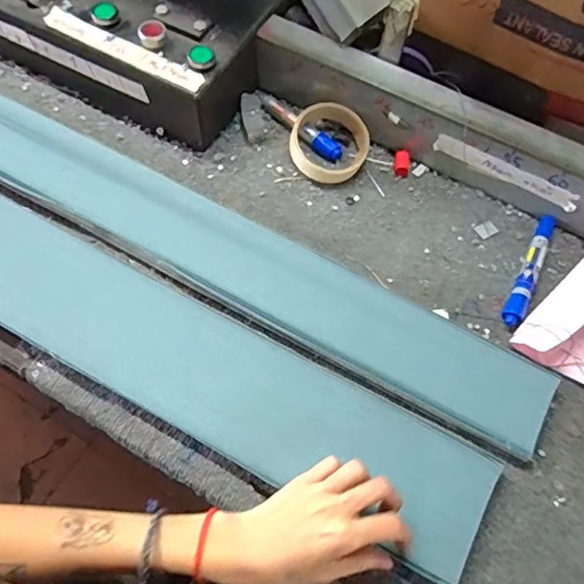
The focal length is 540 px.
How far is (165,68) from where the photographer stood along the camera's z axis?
54.6 cm

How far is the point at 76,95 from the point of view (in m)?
0.63

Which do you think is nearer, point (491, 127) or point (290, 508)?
point (290, 508)

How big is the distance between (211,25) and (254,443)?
1.417 feet

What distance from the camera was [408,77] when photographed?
0.56 meters

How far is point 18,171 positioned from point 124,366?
24.7 cm

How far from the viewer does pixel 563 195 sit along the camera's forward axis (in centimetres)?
54.3

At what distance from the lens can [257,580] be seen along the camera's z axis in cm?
37.1

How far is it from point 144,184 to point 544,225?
424 millimetres

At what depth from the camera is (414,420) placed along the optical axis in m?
0.46

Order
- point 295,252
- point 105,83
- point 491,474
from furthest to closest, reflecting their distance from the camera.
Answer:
point 105,83 > point 295,252 > point 491,474

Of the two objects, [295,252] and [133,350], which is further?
[295,252]

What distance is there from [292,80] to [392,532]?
0.48m

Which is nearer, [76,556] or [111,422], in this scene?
[76,556]

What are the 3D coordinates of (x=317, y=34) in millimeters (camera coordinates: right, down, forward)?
(27, -279, 583)

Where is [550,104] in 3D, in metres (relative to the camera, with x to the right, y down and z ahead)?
(0.279, -0.202, 0.579)

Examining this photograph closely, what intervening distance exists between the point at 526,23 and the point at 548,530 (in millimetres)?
462

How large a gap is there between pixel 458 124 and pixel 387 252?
14.6cm

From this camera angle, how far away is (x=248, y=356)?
487 millimetres

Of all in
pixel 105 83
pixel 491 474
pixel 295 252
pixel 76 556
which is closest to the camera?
pixel 76 556

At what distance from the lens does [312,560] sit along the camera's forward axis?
0.37 m

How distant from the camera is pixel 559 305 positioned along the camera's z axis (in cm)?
51.1

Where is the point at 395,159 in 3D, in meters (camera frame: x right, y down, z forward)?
(0.116, -0.149, 0.601)
